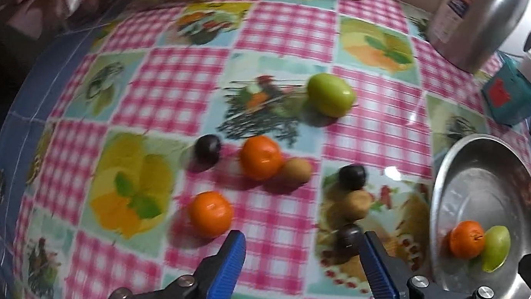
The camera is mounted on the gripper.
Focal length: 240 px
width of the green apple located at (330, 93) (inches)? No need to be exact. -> 2 in.
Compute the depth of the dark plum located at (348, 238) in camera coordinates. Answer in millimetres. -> 177 mm.
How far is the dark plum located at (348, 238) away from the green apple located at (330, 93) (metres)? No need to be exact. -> 0.13 m.
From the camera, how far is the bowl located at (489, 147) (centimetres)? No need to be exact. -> 22 cm.
